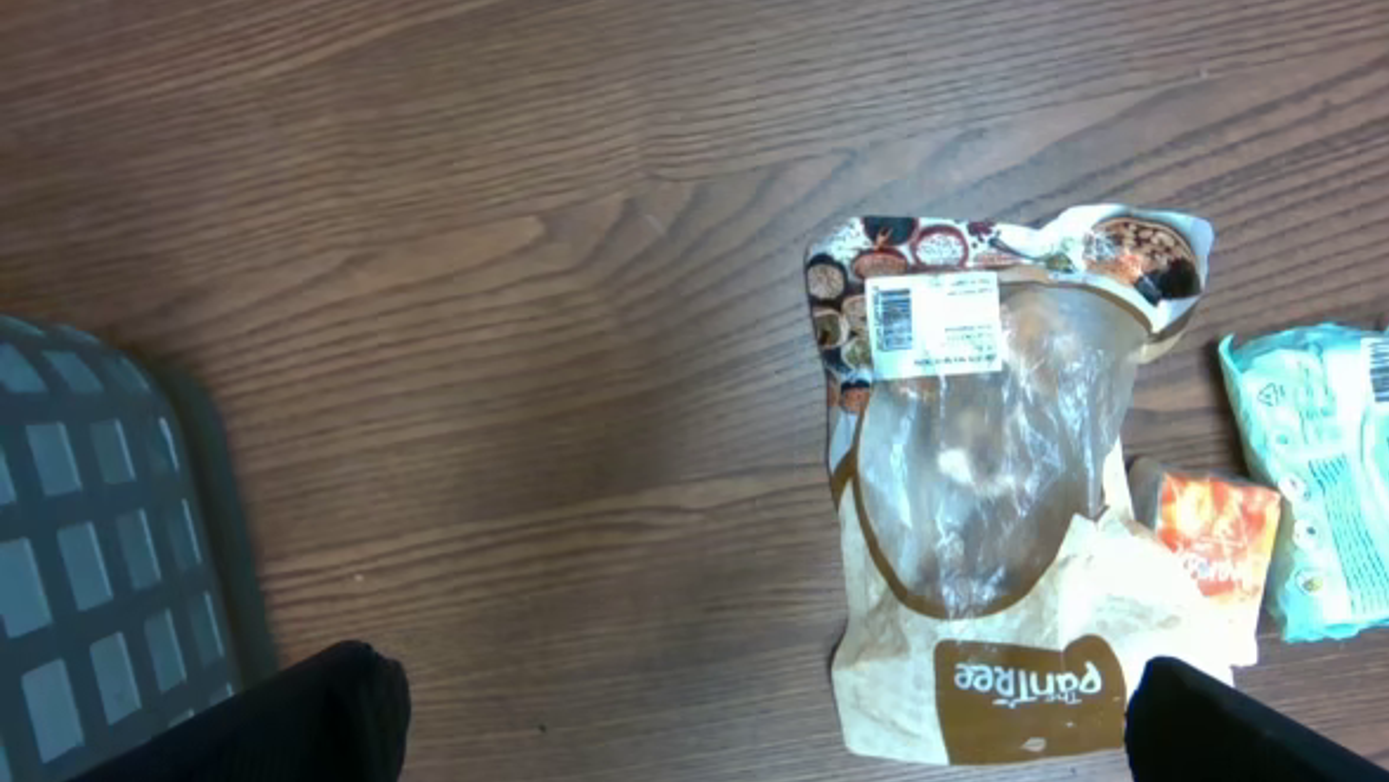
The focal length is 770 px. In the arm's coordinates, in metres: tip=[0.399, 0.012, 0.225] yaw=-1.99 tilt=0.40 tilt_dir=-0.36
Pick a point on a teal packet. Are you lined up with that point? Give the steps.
Teal packet: at (1373, 568)
Where the gripper would land: (769, 469)
Error right in the image ~ 0.231 m
Error up in the image ~ -0.030 m
Image right, in the arm's axes = (cos(yaw), sin(yaw)) = (cos(-1.99), sin(-1.99)) = (-0.407, -0.913)
Image up, in the arm's axes = (-sin(yaw), cos(yaw)) = (0.913, -0.407)
Move = error right * image right + error up * image up = 0.231 * (-0.407, -0.913) + (-0.030) * (0.913, -0.407) = (-0.121, -0.199) m
Target = tip + move = (0.399, 0.012) + (-0.121, -0.199) = (0.278, -0.187) m
Length of the move = sqrt((-0.121)**2 + (-0.199)**2) = 0.233 m
Lined up (within 0.02 m)? 0.233 >= 0.02, so no
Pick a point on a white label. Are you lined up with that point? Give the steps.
White label: at (931, 310)
Where the gripper would land: (769, 469)
Error right in the image ~ 0.060 m
Error up in the image ~ 0.065 m
Image right, in the arm's axes = (cos(yaw), sin(yaw)) = (cos(-1.99), sin(-1.99)) = (-0.407, -0.913)
Image up, in the arm's axes = (-sin(yaw), cos(yaw)) = (0.913, -0.407)
Move = error right * image right + error up * image up = 0.060 * (-0.407, -0.913) + 0.065 * (0.913, -0.407) = (0.035, -0.081) m
Target = tip + move = (0.399, 0.012) + (0.035, -0.081) = (0.434, -0.069) m
Length of the move = sqrt(0.035**2 + (-0.081)**2) = 0.088 m
Lined up (within 0.02 m)? 0.088 >= 0.02, so no
